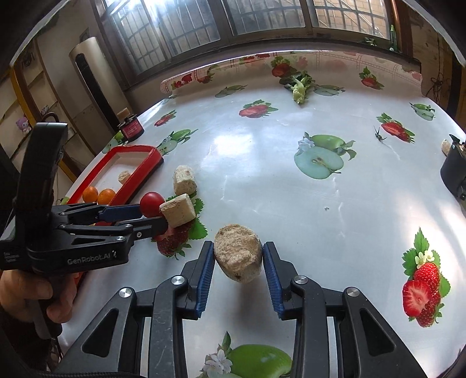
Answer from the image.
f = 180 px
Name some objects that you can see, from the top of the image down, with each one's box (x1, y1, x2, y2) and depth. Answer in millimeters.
1. dark jar: [117, 108, 144, 142], 378 mm
2. red tray: [68, 145, 163, 205], 241 mm

